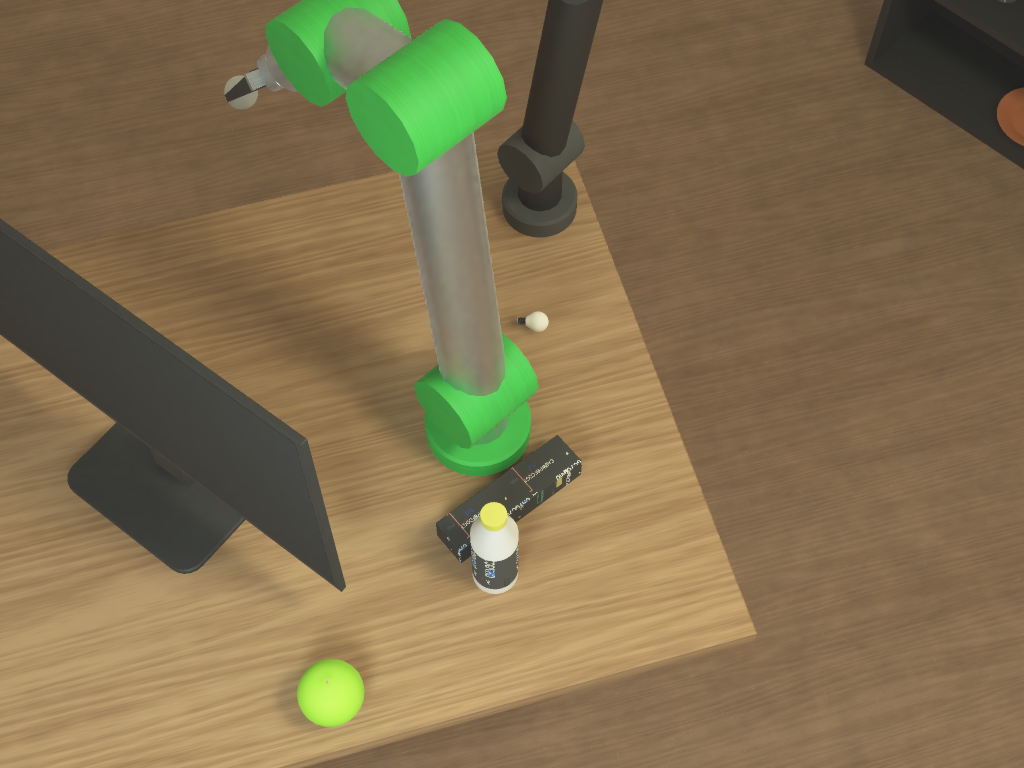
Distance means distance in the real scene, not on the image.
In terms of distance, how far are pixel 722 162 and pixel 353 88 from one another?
1.762 metres

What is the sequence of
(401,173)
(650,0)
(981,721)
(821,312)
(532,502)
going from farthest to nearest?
(650,0) → (821,312) → (981,721) → (532,502) → (401,173)

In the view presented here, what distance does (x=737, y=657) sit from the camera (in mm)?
2494

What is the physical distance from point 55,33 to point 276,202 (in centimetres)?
139.2

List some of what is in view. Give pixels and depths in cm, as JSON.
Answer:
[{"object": "box", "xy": [513, 492], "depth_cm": 179.7}, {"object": "bottle", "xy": [494, 549], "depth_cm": 166.5}]

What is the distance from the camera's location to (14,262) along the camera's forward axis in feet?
5.038

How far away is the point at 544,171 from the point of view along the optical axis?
1.901 meters

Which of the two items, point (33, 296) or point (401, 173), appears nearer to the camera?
point (401, 173)

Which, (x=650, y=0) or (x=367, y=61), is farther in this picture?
(x=650, y=0)

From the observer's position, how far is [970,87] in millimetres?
3083

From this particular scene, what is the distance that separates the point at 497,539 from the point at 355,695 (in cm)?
23.7

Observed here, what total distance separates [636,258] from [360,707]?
142.7 centimetres

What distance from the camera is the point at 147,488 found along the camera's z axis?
1.831 m

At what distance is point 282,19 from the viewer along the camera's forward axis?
148.8 centimetres

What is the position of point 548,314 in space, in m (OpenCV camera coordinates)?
(0.049, -0.093, 1.968)

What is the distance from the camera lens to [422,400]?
179.1 centimetres

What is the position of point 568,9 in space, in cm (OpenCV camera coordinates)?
(6.3, -41.5, 163.2)

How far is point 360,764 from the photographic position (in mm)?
2404
